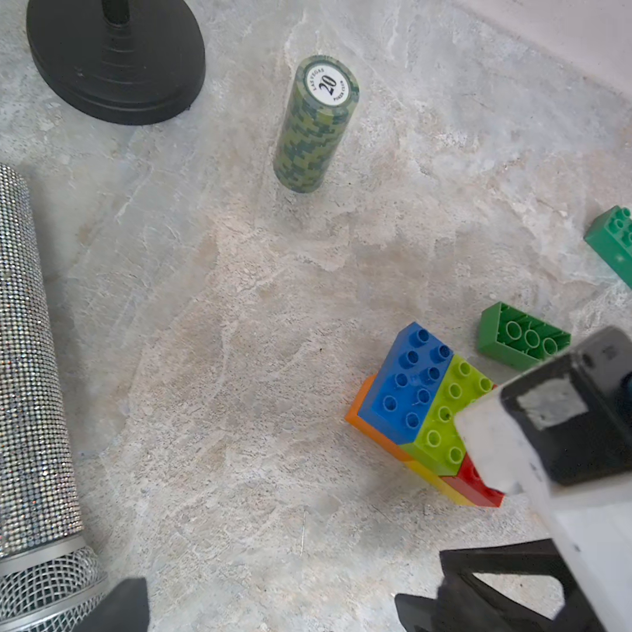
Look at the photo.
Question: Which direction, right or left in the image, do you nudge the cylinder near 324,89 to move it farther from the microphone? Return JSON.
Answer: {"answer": "right"}

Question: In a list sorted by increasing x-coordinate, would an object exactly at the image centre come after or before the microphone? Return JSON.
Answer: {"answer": "after"}

